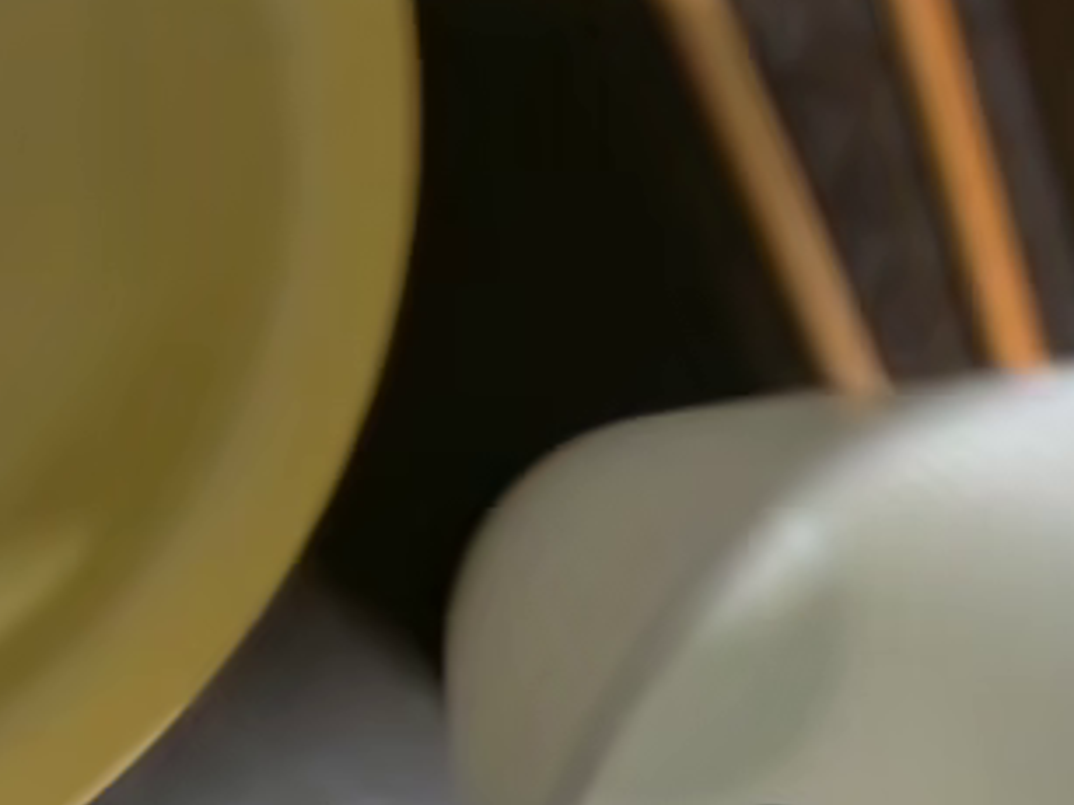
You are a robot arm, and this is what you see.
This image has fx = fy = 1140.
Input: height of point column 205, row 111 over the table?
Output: 0.0 cm
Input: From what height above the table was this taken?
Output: 14.1 cm
